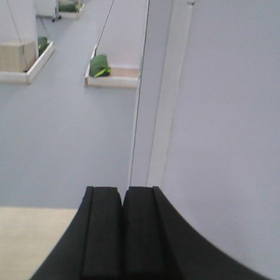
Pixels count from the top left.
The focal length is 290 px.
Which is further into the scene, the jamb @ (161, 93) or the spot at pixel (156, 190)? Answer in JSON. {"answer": "jamb @ (161, 93)"}
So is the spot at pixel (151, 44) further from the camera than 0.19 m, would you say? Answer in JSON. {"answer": true}
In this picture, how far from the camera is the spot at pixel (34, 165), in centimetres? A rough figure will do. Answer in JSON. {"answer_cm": 170}
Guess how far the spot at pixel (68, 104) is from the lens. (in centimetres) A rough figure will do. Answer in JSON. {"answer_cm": 241}
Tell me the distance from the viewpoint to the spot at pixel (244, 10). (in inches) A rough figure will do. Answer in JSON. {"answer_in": 17}
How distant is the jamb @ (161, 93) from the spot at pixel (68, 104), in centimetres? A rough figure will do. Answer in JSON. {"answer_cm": 204}
